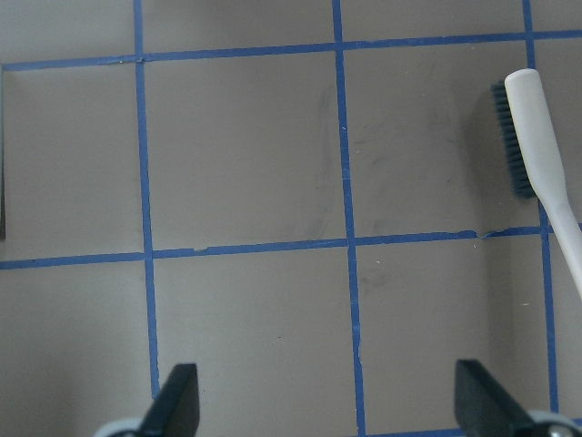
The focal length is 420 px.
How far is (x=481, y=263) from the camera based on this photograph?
0.513 meters

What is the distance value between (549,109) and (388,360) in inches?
14.40

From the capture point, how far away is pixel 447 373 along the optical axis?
1.674ft

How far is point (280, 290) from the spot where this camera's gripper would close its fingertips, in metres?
0.352

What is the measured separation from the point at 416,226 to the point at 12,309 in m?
0.498

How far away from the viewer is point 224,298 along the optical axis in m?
0.507

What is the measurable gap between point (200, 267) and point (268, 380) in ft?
0.522

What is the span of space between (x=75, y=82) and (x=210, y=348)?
1.184 ft

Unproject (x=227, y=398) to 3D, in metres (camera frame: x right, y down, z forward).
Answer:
(-0.083, 0.220, 0.506)

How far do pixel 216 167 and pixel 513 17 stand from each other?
40.8cm

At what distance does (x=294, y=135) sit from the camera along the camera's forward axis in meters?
0.512

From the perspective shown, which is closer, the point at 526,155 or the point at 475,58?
the point at 526,155

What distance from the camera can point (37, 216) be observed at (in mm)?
505

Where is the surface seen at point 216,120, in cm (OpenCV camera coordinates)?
(-9.7, -11.5, 51.0)

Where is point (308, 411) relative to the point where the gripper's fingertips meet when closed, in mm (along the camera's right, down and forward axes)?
(4, 175, 347)

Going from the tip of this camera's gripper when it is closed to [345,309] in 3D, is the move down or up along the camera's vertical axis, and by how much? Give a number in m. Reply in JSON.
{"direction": "down", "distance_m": 0.054}

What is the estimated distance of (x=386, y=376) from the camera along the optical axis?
50.9cm

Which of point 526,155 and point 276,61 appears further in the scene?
point 276,61

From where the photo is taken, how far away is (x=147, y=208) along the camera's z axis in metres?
0.508

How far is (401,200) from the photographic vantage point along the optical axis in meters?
0.512

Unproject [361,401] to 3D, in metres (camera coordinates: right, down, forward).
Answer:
(0.079, 0.224, 0.508)

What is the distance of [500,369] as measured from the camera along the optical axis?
51.1 centimetres

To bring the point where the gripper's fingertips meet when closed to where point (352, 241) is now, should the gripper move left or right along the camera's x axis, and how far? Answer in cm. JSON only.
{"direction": "right", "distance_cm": 5.7}

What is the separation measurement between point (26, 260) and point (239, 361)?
283mm

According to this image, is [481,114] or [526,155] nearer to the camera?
[526,155]
